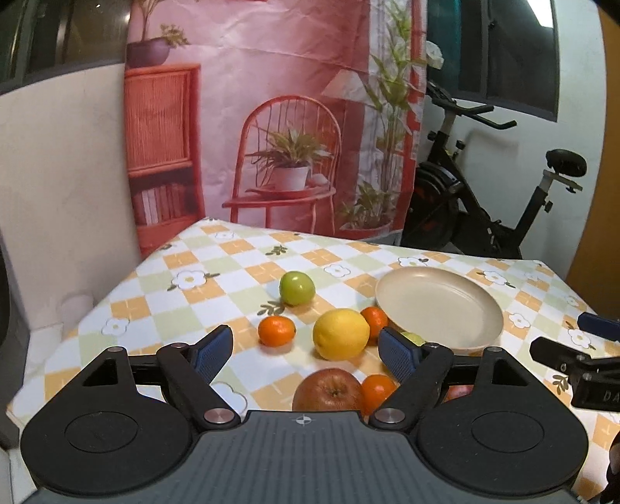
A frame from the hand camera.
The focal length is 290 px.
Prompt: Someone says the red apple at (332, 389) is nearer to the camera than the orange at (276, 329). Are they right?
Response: yes

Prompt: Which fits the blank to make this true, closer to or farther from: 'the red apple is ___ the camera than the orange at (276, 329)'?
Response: closer to

